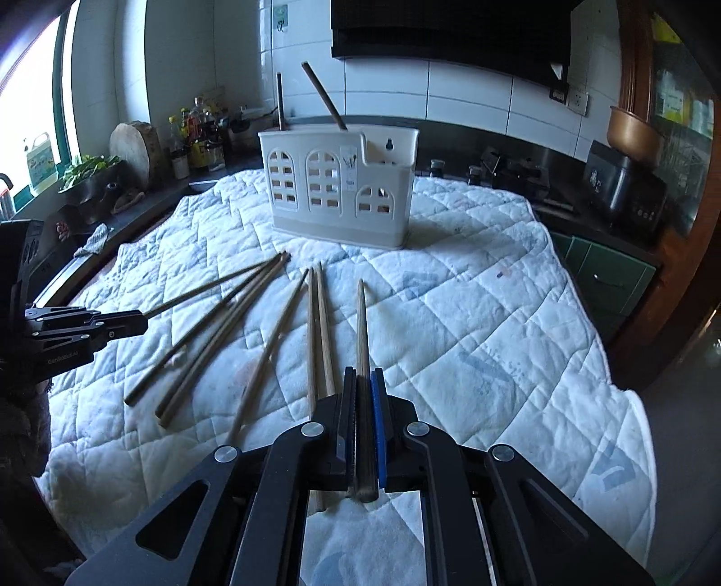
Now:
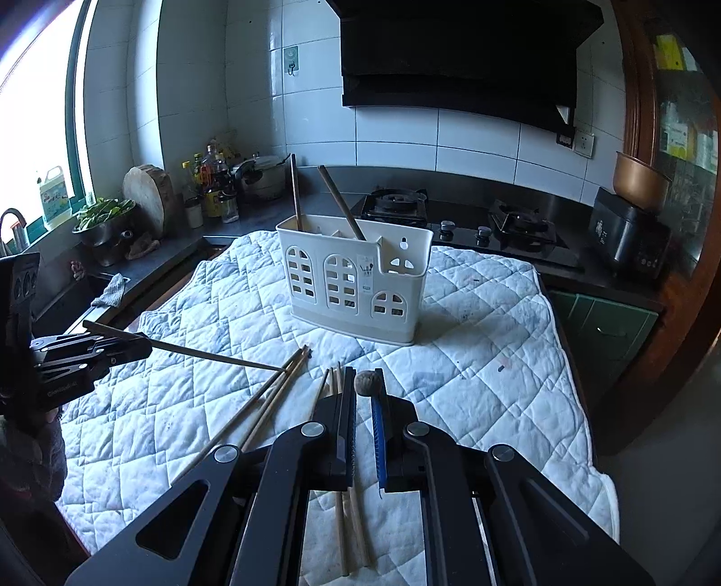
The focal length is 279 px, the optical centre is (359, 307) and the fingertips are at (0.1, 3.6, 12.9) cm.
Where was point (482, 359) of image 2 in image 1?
[478, 266]
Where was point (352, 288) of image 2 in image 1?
[335, 185]
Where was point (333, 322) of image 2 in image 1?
[315, 228]
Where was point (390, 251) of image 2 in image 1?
[376, 153]
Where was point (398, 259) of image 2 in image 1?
[383, 161]
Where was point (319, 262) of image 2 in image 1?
[301, 161]
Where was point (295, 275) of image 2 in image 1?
[276, 181]
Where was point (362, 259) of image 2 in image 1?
[345, 151]
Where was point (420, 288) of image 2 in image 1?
[407, 183]
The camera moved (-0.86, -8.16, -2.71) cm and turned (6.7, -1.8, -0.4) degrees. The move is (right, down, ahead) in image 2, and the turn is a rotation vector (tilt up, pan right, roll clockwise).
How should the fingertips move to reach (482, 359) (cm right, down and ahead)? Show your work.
Match in image 1: (478, 266)
Lens distortion: too large to triangulate
Depth ≈ 33.8 cm
Right of the camera ≈ 16.3 cm
Down from the camera ≈ 7.0 cm
Offset = (right, down, depth) - fingertips = (16.3, 7.0, 33.8) - (0.1, 3.6, 12.9) = (16.2, 3.4, 20.9) cm
Would closing now pinch that exact spot? no
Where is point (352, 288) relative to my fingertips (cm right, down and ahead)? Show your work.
Match in image 1: (335, 185)
Lens distortion: too large to triangulate
Depth ≈ 33.7 cm
Right of the camera = (x - centre x) * depth / focal length = (352 - 359) * 33.7 / 279 = -0.8 cm
Down from the camera = (y - centre y) * depth / focal length = (288 - 307) * 33.7 / 279 = -2.3 cm
Offset = (right, down, depth) - fingertips = (-0.8, -2.3, 33.7) - (0.1, 3.6, 12.9) = (-0.9, -5.9, 20.8) cm
Would closing now pinch that exact spot? no
